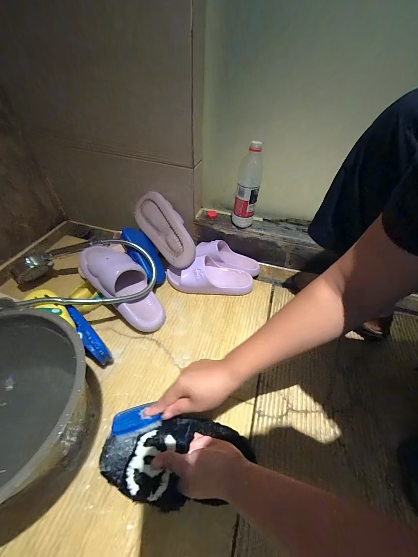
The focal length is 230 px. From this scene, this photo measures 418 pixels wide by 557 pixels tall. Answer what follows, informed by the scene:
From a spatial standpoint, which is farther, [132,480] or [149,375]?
[149,375]

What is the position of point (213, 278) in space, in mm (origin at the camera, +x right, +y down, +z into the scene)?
(12, 0, 636)

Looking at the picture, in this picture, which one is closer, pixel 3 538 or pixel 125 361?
pixel 3 538

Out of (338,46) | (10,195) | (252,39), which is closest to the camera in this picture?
(252,39)

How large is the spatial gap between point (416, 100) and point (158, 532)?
71.4 centimetres

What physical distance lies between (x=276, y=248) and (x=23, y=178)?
0.797m

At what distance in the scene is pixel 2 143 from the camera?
615 mm

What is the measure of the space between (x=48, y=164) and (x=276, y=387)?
0.875 m

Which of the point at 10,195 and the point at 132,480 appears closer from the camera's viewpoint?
the point at 132,480

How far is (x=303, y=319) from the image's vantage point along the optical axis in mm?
334

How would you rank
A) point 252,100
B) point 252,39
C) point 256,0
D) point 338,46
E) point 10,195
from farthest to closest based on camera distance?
point 10,195 > point 252,100 > point 338,46 > point 252,39 > point 256,0

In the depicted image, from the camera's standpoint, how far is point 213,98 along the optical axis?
51.6cm

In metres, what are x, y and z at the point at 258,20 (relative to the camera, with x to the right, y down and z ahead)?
(0.076, -0.398, 0.356)

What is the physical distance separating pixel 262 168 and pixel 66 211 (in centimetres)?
70.9

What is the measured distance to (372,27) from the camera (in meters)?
0.434

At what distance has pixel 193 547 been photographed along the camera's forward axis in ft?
1.071

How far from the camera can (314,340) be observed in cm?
32.9

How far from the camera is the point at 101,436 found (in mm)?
411

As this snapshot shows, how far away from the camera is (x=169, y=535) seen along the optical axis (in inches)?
13.07

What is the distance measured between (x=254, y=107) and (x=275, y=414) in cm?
72.8

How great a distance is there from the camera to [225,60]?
407mm

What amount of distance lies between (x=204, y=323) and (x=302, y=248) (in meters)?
0.367

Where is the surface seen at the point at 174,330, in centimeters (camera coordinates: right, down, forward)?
(-8.5, 12.7, 56.5)
